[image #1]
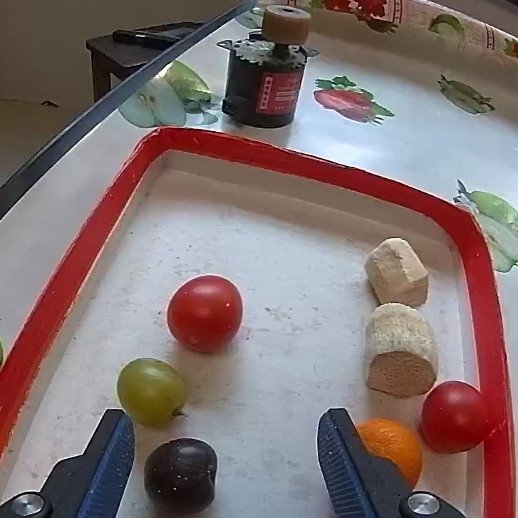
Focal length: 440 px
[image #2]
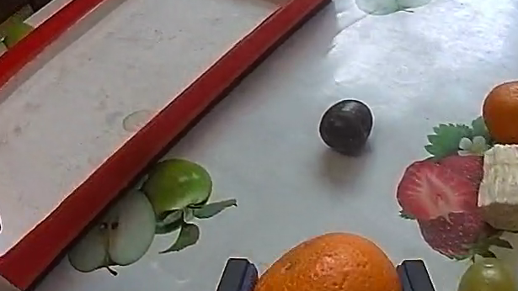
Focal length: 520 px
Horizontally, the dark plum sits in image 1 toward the left.
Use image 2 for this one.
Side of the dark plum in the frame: right.
